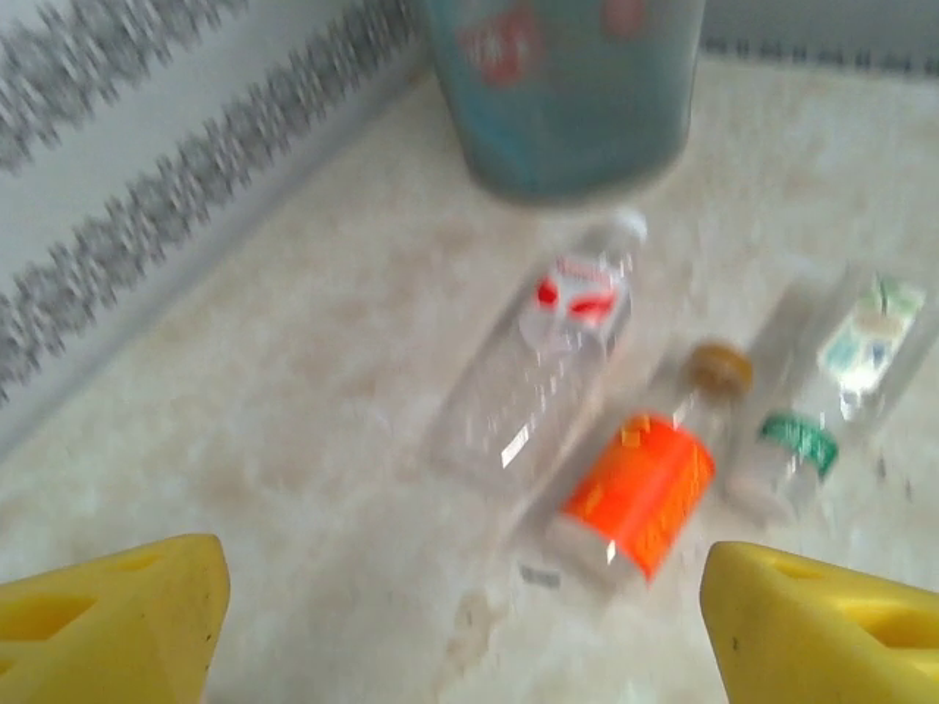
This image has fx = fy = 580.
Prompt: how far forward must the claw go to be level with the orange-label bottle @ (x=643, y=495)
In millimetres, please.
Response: approx. 162 millimetres

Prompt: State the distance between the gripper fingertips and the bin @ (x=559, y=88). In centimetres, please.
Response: approx. 41.3 centimetres

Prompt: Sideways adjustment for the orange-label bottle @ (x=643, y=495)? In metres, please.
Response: 0.091 metres to the right

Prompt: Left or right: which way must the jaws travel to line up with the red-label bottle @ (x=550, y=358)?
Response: right

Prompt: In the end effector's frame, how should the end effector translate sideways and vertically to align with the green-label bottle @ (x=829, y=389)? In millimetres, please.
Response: 195 millimetres to the right, then 77 millimetres down

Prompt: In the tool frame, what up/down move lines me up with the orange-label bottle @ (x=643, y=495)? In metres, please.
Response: 0.118 metres down

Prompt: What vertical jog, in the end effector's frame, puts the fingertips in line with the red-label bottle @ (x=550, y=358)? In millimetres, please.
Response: 95 millimetres down

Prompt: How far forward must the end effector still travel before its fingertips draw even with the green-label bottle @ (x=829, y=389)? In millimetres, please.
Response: approx. 199 millimetres

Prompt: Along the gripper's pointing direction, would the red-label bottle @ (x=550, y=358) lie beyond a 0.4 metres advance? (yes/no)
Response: no

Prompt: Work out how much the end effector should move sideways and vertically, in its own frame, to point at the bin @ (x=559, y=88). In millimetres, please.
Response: 70 millimetres to the right, then 64 millimetres up

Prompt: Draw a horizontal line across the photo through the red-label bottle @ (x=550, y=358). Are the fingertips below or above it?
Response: below

